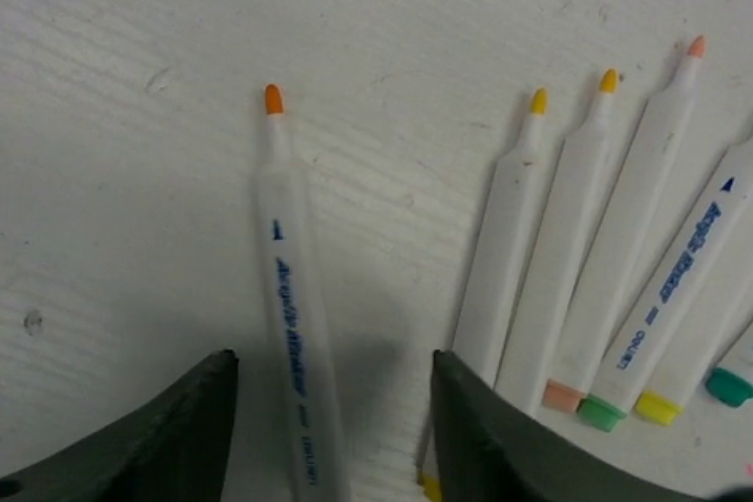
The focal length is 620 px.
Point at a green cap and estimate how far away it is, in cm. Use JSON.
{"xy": [596, 412], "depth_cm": 17.3}
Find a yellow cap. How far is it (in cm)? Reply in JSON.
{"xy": [653, 407], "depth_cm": 17.8}
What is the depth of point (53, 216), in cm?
14.0
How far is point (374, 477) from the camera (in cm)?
16.5
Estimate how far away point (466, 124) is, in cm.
16.4
